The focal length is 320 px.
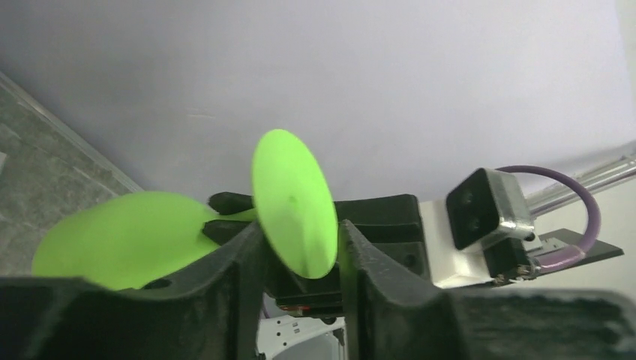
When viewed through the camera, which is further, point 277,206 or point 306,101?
point 306,101

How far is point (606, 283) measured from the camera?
815 mm

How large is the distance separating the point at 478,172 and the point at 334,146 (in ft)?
1.459

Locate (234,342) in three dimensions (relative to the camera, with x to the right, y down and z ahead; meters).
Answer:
(-0.022, 0.043, 0.086)

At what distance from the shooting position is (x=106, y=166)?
608mm

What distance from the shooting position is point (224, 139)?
24.61 inches

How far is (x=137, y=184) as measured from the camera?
650 mm

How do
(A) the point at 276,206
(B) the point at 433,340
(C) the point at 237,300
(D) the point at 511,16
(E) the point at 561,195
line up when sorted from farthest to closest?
(E) the point at 561,195 > (D) the point at 511,16 > (A) the point at 276,206 > (C) the point at 237,300 > (B) the point at 433,340

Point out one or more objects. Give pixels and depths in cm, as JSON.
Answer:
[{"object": "bowl", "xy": [124, 236], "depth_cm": 17.8}]

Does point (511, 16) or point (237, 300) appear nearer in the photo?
point (237, 300)

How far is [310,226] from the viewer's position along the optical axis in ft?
0.517

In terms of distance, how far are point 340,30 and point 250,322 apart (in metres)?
0.502

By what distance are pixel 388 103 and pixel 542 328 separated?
1.907 feet

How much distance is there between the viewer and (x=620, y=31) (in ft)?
1.700

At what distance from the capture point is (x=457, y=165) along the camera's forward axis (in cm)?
65.5

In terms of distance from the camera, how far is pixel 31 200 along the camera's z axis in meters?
0.471

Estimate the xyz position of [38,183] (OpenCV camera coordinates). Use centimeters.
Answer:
(-42.7, 0.2, 49.0)

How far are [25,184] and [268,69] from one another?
0.407 metres
